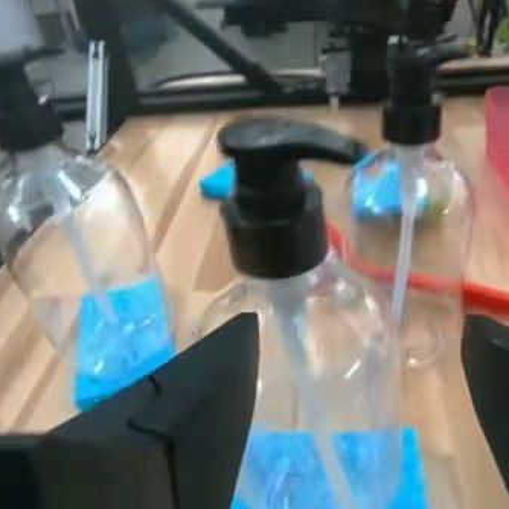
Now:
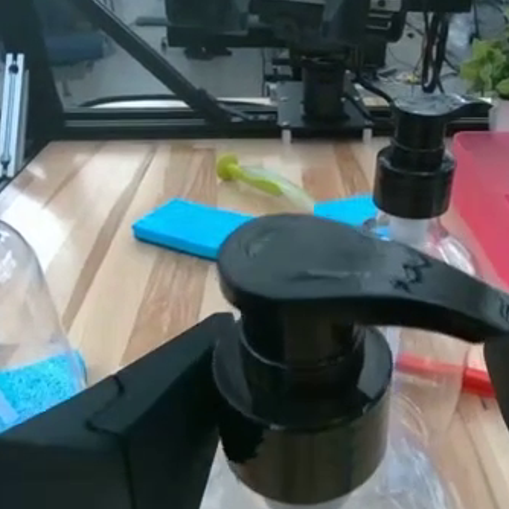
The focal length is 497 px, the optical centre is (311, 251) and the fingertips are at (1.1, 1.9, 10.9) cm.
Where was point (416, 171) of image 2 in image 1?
[412, 106]
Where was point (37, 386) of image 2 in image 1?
[130, 302]
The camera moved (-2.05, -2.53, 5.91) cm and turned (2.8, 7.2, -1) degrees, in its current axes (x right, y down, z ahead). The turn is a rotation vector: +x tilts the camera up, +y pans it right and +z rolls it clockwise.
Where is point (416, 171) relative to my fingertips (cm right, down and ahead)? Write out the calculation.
In image 1: (412, 106)
Lens distortion: small
Without the rotation = (412, 106) rotated by (-2.8, -7.2, 1) degrees = (350, 135)
Parallax in x = 350 - 416 = -66 px
Pixels from centre = 350 - 311 = 39 px
Depth = (focal length * move right - pixels from centre * move ahead) / parallax = (497 * (-2.05) - 39 * 5.91) / (-66) = (-1018.85 - 230.49) / (-66) = -1249.34 / (-66) = 18.9 cm
Right of the camera = (x - centre x) * depth / focal length = (416 - 311) * 18.9 / 497 = 4.0 cm
Down from the camera = (y - centre y) * depth / focal length = (171 - 251) * 18.9 / 497 = -3.0 cm
From the fingertips = (right, down, depth) - fingertips = (4.0, -3.0, 18.9) - (1.1, 1.9, 10.9) = (2.9, -4.9, 8.0) cm
Would closing now pinch that exact spot? no
